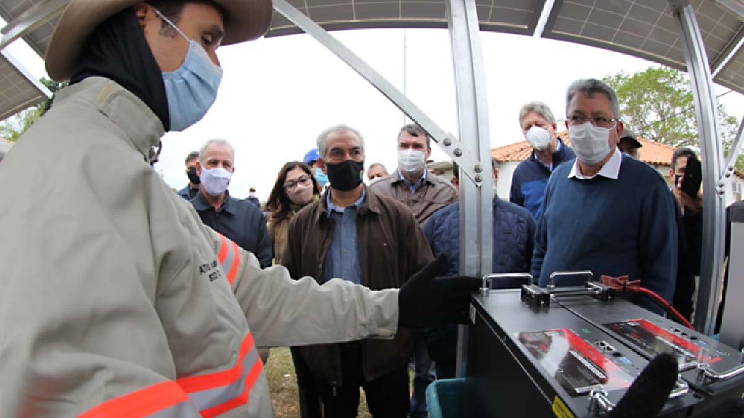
The estimated depth of the man wearing eyeglasses at pixel (x=606, y=204) from the camera is 128 centimetres.
The estimated depth of the eyeglasses at pixel (x=593, y=119) from the camera is 135 centimetres.
The estimated depth of the blue surgical face mask at pixel (x=190, y=85) from the camera is 81 centimetres.
The estimated depth of the person holding smartphone at pixel (x=687, y=225) from the camera is 191 centimetres.
The estimated depth of the black work glove at pixel (x=435, y=296) from the camera is 103 centimetres.
The estimated depth of the surface at (x=98, y=69) from the camera is 71 centimetres.
The surface at (x=444, y=229) is at a depth of 162 centimetres.
